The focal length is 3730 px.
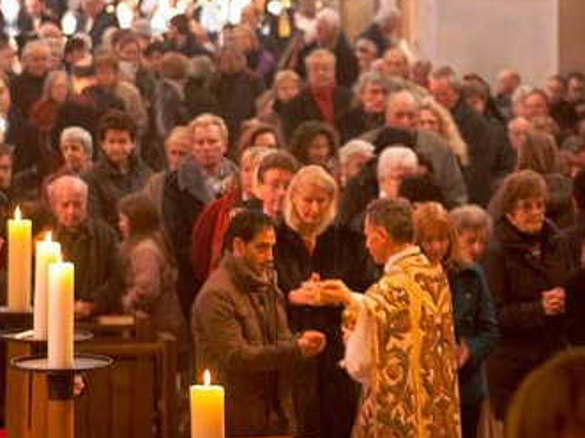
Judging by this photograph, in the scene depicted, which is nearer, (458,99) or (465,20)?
(458,99)

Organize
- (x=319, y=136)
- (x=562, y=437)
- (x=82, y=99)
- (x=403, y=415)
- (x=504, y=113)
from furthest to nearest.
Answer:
(x=504, y=113)
(x=82, y=99)
(x=319, y=136)
(x=403, y=415)
(x=562, y=437)

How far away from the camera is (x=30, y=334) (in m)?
7.15

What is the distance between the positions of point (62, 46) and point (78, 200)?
45.9 ft

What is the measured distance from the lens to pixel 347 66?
25850 mm

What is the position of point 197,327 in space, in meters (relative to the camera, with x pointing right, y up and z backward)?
(-0.30, -0.34, -11.58)

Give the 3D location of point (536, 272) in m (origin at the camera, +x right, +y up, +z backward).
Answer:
(0.82, -0.18, -12.47)

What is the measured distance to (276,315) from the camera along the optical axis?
38.1 feet

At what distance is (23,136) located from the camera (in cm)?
2028

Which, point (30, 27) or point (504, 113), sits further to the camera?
point (30, 27)

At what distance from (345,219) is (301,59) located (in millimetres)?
13820

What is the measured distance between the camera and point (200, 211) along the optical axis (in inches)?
598

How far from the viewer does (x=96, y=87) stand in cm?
2229

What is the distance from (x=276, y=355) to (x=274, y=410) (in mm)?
312

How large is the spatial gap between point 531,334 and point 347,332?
1.01 meters

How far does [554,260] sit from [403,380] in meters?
1.93

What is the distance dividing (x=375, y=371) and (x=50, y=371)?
4169 mm

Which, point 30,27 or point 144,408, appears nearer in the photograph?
point 144,408

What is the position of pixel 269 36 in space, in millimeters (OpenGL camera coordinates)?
(-210, 1674, -34091)

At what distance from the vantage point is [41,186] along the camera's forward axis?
18199mm

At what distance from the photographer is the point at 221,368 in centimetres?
1158

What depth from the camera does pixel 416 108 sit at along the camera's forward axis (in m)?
17.9

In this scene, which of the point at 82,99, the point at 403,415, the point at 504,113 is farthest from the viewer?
the point at 504,113
